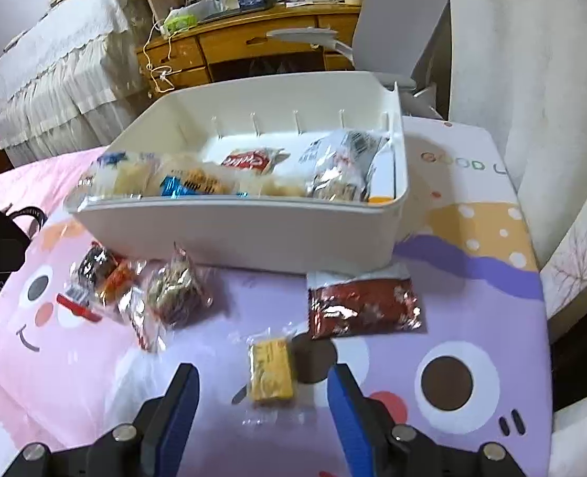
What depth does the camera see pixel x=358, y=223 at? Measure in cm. 19.3 cm
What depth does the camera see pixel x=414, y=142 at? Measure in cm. 37.7 cm
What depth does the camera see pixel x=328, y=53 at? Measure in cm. 105.7 cm
